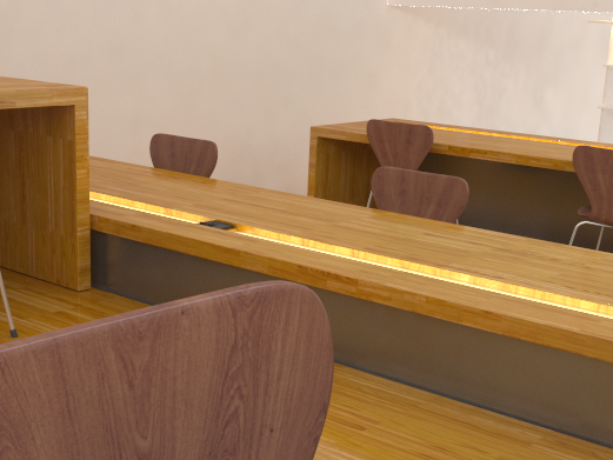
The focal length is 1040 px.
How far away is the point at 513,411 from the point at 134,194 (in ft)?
5.39

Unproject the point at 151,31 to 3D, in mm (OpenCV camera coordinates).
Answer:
(-961, -1222, 6516)

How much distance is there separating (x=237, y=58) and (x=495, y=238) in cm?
439

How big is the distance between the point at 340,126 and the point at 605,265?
120 inches

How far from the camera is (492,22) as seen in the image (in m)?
9.63

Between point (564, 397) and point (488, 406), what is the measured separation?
19cm

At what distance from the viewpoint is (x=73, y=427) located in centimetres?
56

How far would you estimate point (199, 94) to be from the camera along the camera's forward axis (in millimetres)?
6924

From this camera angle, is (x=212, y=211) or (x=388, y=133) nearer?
(x=212, y=211)

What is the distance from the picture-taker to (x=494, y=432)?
87.2 inches

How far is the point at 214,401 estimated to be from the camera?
2.08ft

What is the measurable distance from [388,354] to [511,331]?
35 centimetres

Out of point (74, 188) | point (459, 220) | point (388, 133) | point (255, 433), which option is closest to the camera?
point (255, 433)

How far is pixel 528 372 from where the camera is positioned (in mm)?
2271

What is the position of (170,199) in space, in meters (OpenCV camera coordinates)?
(-0.45, -0.10, 3.42)

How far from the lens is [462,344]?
7.77 ft

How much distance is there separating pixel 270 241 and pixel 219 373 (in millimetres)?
2235

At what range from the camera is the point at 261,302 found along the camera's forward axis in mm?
657

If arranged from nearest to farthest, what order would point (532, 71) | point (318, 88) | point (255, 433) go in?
point (255, 433) < point (318, 88) < point (532, 71)

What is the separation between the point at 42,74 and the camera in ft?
19.5

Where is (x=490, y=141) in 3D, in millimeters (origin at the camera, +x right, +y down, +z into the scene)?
(906, -432, 5272)

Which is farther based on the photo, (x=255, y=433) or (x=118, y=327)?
(x=255, y=433)
